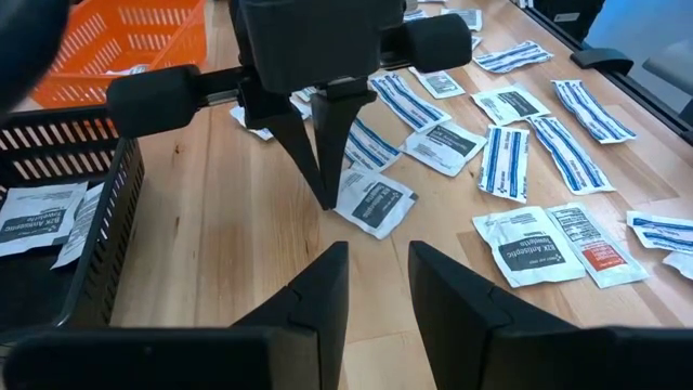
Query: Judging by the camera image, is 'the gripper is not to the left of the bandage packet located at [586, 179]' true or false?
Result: false
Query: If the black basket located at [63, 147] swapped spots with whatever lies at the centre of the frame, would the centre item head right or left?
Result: left
